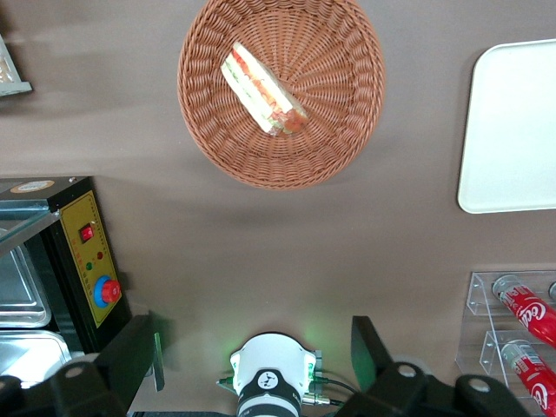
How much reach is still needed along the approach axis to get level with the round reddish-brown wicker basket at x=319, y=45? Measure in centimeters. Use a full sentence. The forward distance from the fingertips along the gripper's pointing direction to the round reddish-brown wicker basket at x=319, y=45 is 36.9cm.
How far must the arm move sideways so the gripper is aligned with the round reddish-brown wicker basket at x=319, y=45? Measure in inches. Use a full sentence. In the left-right direction, the round reddish-brown wicker basket at x=319, y=45 is displaced from the claw by 2.8in to the right.
